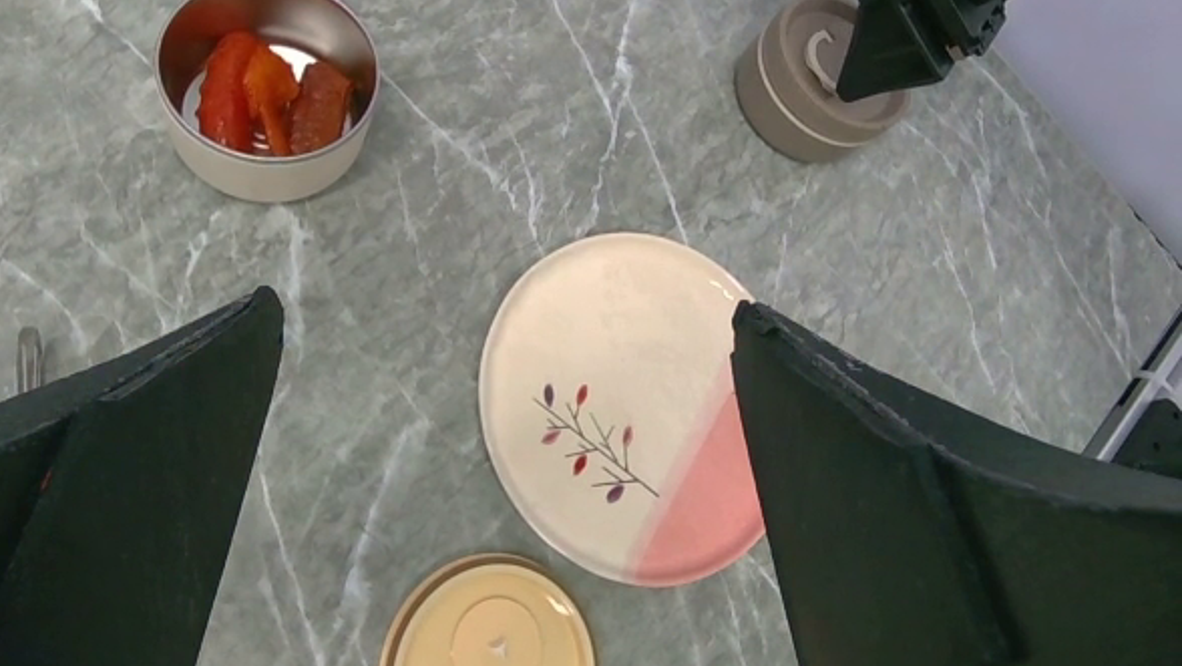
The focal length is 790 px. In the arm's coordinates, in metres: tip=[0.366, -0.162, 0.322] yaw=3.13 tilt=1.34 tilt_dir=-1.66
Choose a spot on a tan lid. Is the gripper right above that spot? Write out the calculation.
Tan lid: at (487, 630)
Where the gripper would land: (349, 491)
Error right in the picture ≈ 0.076 m
Error up in the picture ≈ -0.065 m
Picture right, in the arm's axes = (cos(yaw), sin(yaw)) = (cos(3.13), sin(3.13)) = (-1.000, 0.012)
Picture up, in the arm's axes = (-sin(yaw), cos(yaw)) = (-0.012, -1.000)
Move = error right × picture right + error up × picture up = 0.076 × (-1.000, 0.012) + (-0.065) × (-0.012, -1.000) = (-0.075, 0.066) m
Goal = tip + move = (0.366, -0.162) + (-0.075, 0.066) = (0.291, -0.096) m
Distance to move = √((-0.075)² + 0.066²) = 0.100 m
Lined up (within 0.02 m)? 0.100 ≥ 0.02, so no
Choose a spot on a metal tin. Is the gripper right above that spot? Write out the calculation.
Metal tin: at (308, 27)
Where the gripper would land: (349, 491)
Error right in the picture ≈ -0.057 m
Error up in the picture ≈ 0.254 m
Picture right, in the arm's axes = (cos(yaw), sin(yaw)) = (cos(3.13), sin(3.13)) = (-1.000, 0.012)
Picture up, in the arm's axes = (-sin(yaw), cos(yaw)) = (-0.012, -1.000)
Move = error right × picture right + error up × picture up = -0.057 × (-1.000, 0.012) + 0.254 × (-0.012, -1.000) = (0.054, -0.255) m
Goal = tip + move = (0.366, -0.162) + (0.054, -0.255) = (0.420, -0.417) m
Distance to move = √(0.054² + (-0.255)²) = 0.261 m
Lined up (within 0.02 m)? 0.261 ≥ 0.02, so no
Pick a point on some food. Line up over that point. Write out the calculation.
Food: at (322, 107)
Where the gripper would land: (349, 491)
Error right in the picture ≈ -0.041 m
Error up in the picture ≈ 0.208 m
Picture right, in the arm's axes = (cos(yaw), sin(yaw)) = (cos(3.13), sin(3.13)) = (-1.000, 0.012)
Picture up, in the arm's axes = (-sin(yaw), cos(yaw)) = (-0.012, -1.000)
Move = error right × picture right + error up × picture up = -0.041 × (-1.000, 0.012) + 0.208 × (-0.012, -1.000) = (0.039, -0.208) m
Goal = tip + move = (0.366, -0.162) + (0.039, -0.208) = (0.405, -0.370) m
Distance to move = √(0.039² + (-0.208)²) = 0.212 m
Already lined up (within 0.02 m)? 0.212 ≥ 0.02, so no
